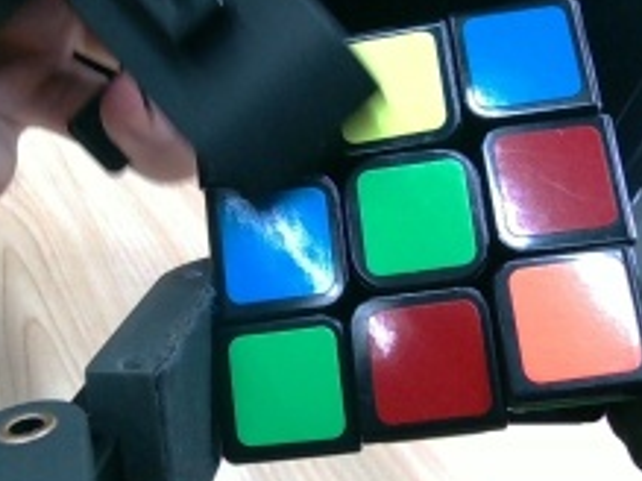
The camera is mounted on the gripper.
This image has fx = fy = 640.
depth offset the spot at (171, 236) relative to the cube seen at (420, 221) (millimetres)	269
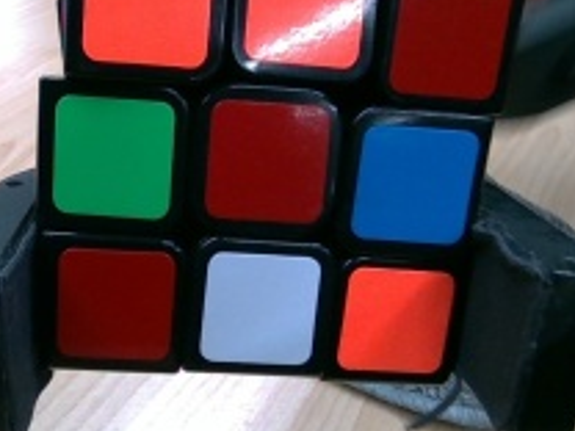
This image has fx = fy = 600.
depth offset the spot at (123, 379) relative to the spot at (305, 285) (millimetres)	115
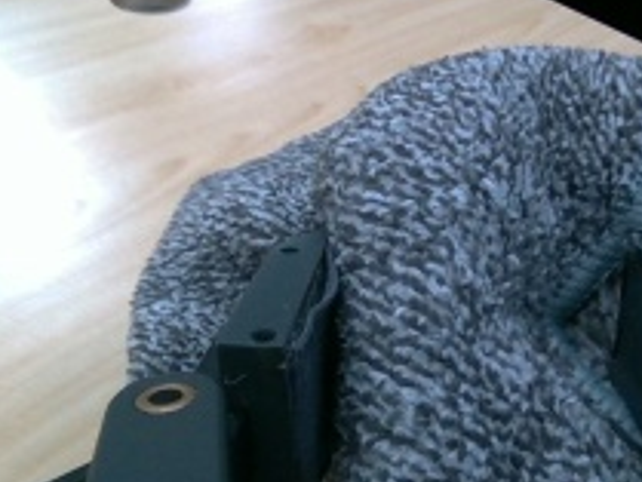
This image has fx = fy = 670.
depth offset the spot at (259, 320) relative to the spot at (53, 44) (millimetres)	-318
